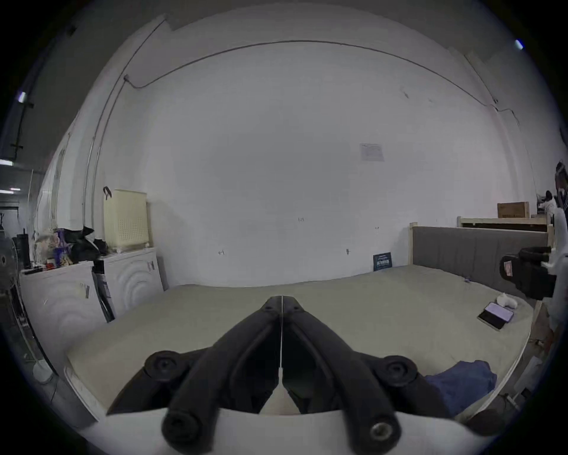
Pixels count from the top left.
### How far away from the viewer does the point at (305, 297) sit? Round it.
92 cm

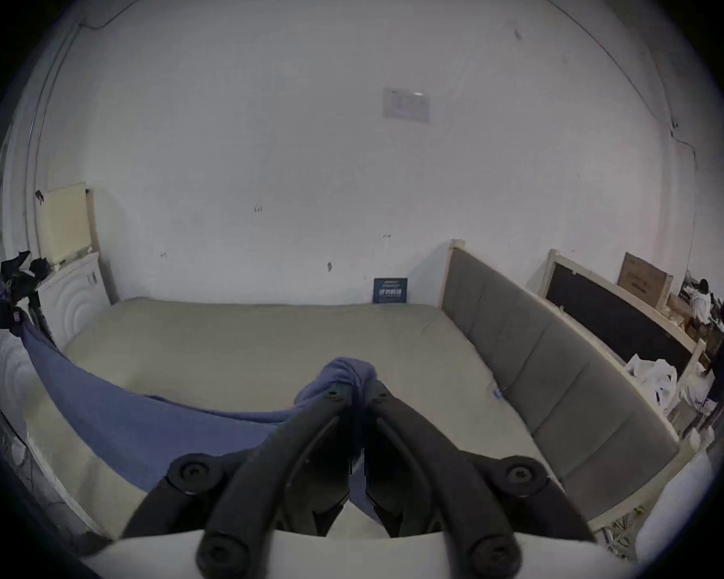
### How far away from the viewer does the point at (564, 281) sit? Round it.
113 cm

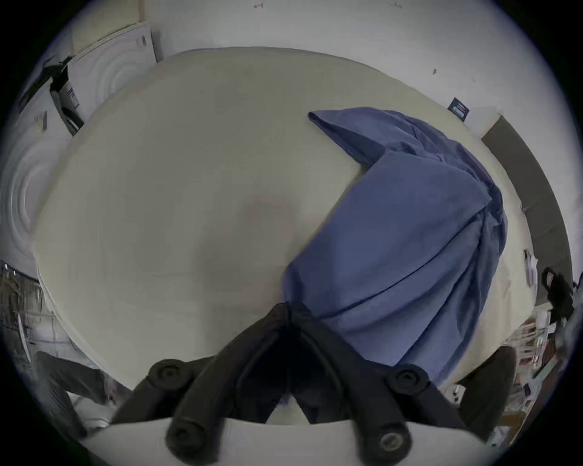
### How far away from the viewer does the point at (403, 102) sit? Round it.
33 cm

